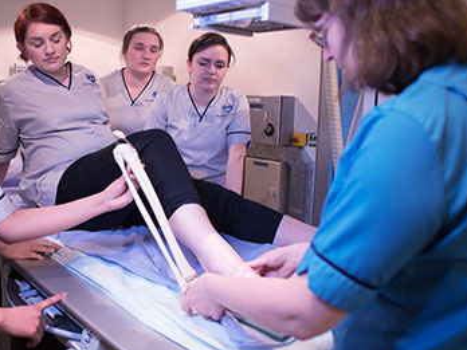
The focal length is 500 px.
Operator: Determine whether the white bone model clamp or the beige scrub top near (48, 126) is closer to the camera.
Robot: Of the white bone model clamp and the beige scrub top near (48, 126), the lower depth value goes to the white bone model clamp.
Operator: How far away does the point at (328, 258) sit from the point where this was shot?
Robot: Along the camera's viewing axis, the point at (328, 258) is 22.4 inches out.
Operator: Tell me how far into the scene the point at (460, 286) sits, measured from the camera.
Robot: The point at (460, 286) has a depth from the camera of 22.7 inches.
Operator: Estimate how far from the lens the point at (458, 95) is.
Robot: The camera sees the point at (458, 95) at a depth of 21.9 inches.
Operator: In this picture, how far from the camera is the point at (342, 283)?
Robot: In camera coordinates, the point at (342, 283) has a depth of 22.0 inches.
